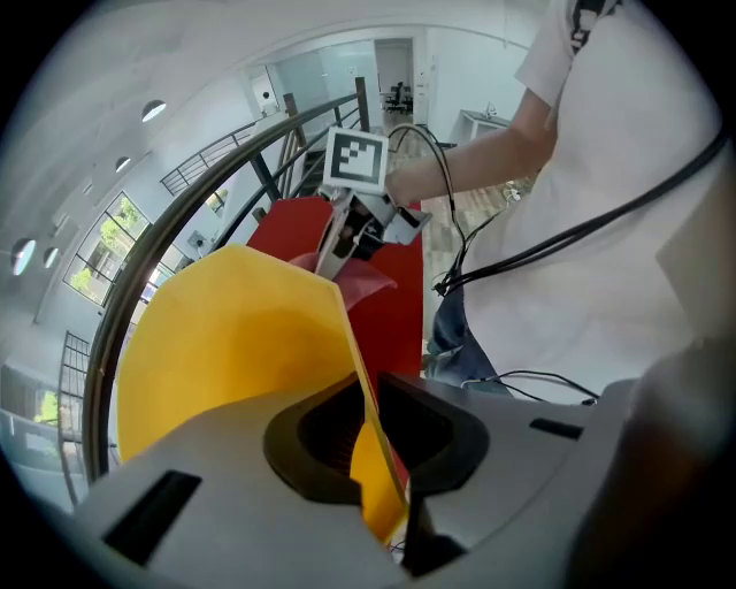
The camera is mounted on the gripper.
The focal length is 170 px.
far object the surface at x=352, y=290 vs the surface at x=343, y=178: the surface at x=352, y=290
far object the surface at x=418, y=191 vs the surface at x=390, y=168: the surface at x=390, y=168
far object the surface at x=468, y=178 vs the surface at x=308, y=132: the surface at x=308, y=132
